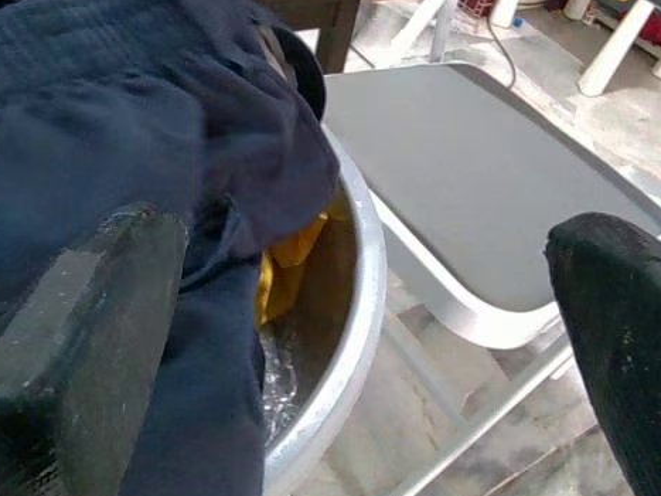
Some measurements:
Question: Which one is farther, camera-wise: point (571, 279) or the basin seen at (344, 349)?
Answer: The basin seen at (344, 349) is more distant.

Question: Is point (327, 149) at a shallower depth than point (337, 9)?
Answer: yes

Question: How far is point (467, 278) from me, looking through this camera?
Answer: 51.0 centimeters.

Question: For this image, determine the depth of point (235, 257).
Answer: Looks like 18.7 centimeters.

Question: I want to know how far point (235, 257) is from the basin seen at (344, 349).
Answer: Approximately 6.0 centimeters.

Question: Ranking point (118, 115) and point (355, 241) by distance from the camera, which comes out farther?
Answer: It's point (355, 241).

